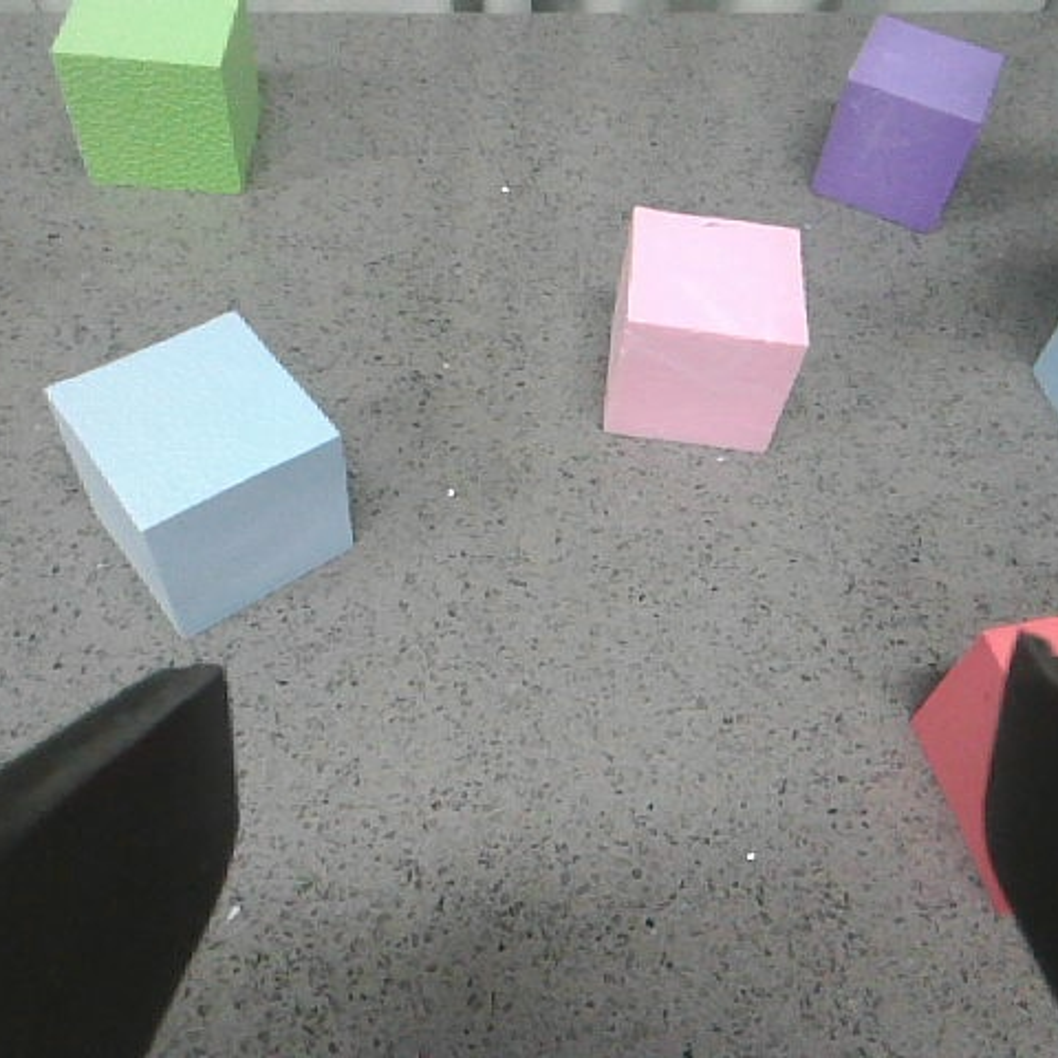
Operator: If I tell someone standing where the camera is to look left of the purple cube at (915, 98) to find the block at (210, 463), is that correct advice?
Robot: Yes.
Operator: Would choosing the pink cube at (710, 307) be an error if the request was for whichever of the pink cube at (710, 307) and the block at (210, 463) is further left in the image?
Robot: Yes.
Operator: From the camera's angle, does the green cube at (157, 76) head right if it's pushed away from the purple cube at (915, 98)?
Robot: No.
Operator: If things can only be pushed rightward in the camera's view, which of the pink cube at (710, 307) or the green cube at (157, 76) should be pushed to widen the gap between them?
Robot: The pink cube.
